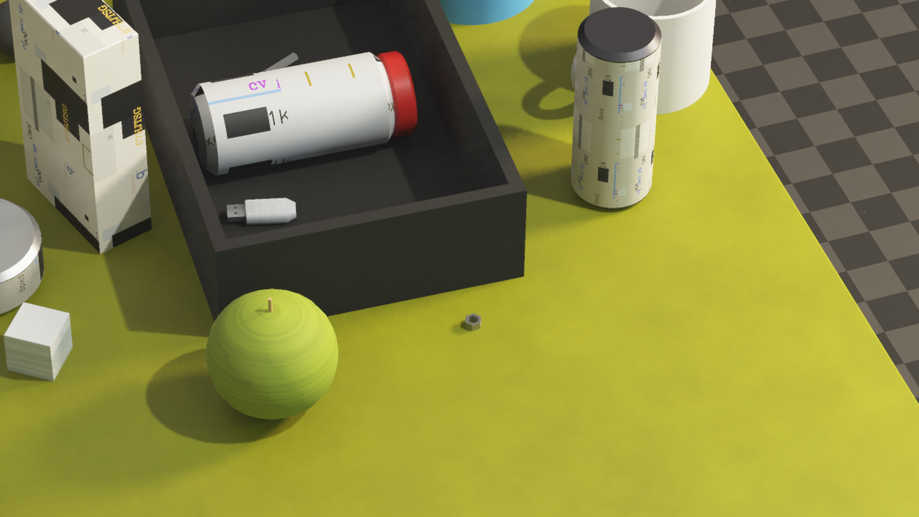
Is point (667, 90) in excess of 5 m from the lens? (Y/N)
N
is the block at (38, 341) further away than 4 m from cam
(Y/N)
N
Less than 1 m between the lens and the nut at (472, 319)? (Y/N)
N
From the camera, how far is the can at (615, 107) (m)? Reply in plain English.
The photo places the can at (615, 107) at a depth of 2.15 m.
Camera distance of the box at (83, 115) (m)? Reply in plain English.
Along the camera's viewing axis, the box at (83, 115) is 2.10 m out.
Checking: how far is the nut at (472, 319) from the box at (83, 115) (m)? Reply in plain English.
The estimated distance from the box at (83, 115) to the nut at (472, 319) is 0.27 m.
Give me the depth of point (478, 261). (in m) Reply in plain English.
Point (478, 261) sits 2.14 m from the camera.
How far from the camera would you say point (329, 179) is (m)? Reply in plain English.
Point (329, 179) sits 2.23 m from the camera.
